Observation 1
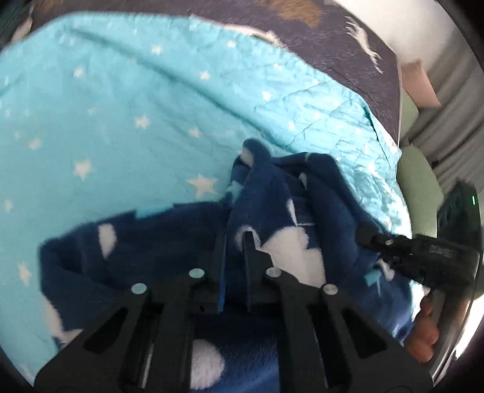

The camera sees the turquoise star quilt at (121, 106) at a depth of twenty-four centimetres.
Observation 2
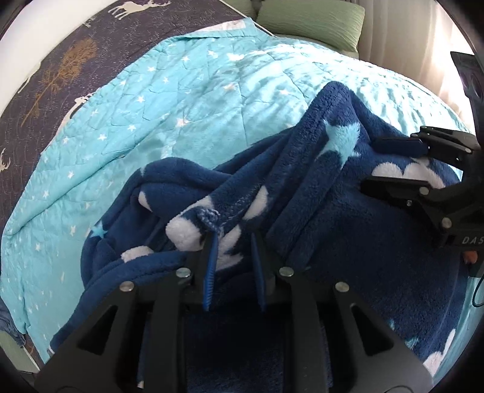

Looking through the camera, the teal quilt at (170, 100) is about forty-three centimetres away.
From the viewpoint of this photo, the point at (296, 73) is twenty-seven centimetres away.
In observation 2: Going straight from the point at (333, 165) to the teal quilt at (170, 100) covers forty-six centimetres.
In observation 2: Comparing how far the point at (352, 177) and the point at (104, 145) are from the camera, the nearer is the point at (352, 177).
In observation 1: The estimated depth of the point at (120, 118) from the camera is twenty-three centimetres.
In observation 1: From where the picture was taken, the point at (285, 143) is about thirty-five centimetres away.
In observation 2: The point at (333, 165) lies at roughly ten centimetres from the camera.
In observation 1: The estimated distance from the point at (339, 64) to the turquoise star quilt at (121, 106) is sixty-seven centimetres.
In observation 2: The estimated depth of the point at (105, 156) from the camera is thirty-six centimetres.
